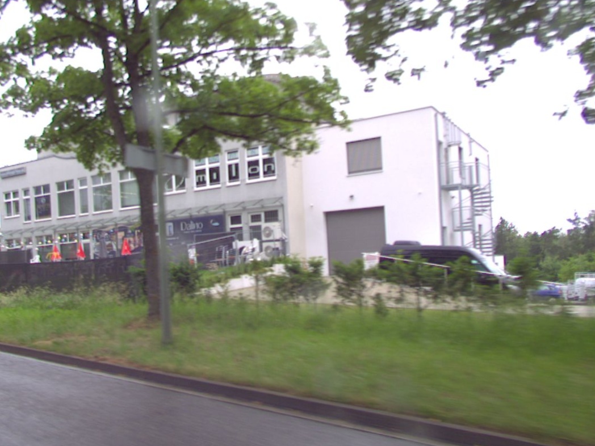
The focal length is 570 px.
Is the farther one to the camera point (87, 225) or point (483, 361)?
point (87, 225)

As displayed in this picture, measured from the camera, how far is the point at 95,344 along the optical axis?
925 centimetres

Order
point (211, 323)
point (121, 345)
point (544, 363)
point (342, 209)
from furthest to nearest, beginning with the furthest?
point (342, 209) → point (211, 323) → point (121, 345) → point (544, 363)

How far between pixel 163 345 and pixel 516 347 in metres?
5.05

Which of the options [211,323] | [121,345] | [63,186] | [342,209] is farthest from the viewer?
[63,186]

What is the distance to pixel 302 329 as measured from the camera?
9.72 meters

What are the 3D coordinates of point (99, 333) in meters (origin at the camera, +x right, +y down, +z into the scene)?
(-4.00, 2.15, 10.94)

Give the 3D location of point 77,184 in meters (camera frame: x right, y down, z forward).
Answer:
(-15.14, -2.59, 37.65)

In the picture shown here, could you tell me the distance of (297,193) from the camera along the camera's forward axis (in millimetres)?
31415

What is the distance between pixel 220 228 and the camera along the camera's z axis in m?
32.1

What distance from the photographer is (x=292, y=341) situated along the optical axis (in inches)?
341

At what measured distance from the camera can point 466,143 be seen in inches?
1451

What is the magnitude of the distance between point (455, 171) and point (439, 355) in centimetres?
2716

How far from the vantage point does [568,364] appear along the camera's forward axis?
6.66 metres

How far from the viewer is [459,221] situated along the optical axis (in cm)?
3322

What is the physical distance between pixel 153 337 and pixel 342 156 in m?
22.4

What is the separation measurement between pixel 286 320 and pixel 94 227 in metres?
28.9

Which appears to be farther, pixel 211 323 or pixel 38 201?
pixel 38 201

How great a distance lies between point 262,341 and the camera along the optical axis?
8858 millimetres

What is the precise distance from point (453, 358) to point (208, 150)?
30.2 feet

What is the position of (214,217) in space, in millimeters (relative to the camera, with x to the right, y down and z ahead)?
(-4825, -345, 32267)

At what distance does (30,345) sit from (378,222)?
2275 centimetres
